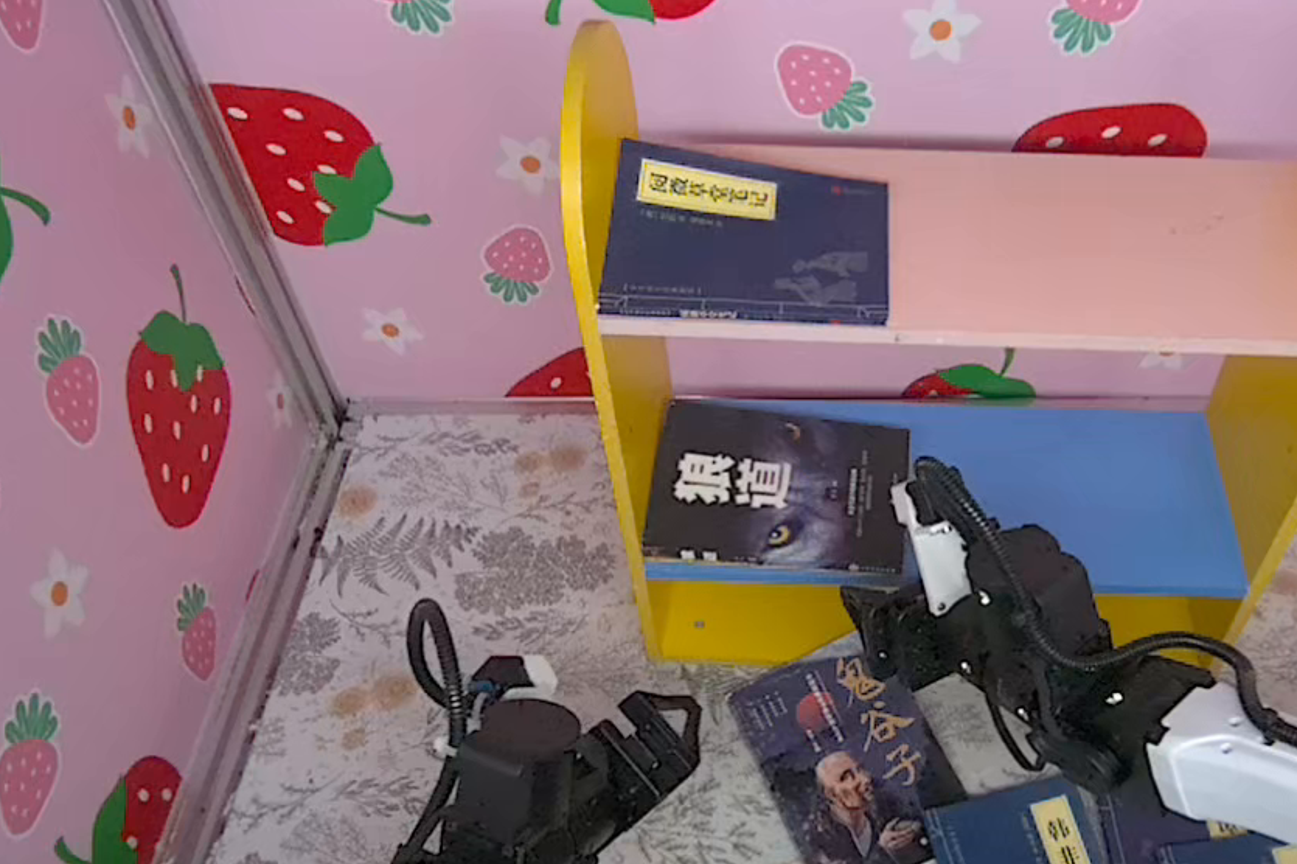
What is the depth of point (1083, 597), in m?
0.656
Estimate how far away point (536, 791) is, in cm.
64.0
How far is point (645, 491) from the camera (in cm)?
93.6
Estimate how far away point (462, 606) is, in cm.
107.8
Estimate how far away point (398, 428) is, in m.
1.226
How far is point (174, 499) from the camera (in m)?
0.991
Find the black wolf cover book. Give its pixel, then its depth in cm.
(729, 487), 94.1 cm
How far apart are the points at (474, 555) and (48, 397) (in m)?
0.388
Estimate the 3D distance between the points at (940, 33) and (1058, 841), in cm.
68.1
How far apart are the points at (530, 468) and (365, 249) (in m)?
0.269
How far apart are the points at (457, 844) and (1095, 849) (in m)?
0.513
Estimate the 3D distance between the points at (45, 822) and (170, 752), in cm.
19.6
